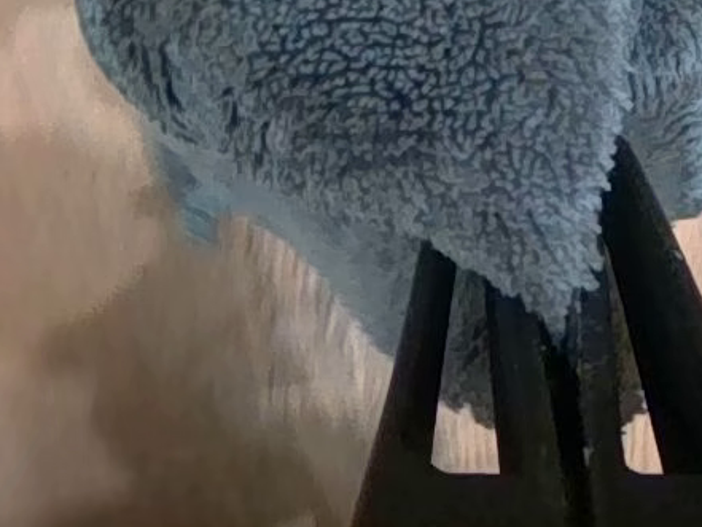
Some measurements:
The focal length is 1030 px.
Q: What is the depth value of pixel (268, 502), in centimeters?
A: 54 cm or so.
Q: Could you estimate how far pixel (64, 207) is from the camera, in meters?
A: Close to 0.44 m.
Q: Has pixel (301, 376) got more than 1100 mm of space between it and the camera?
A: no
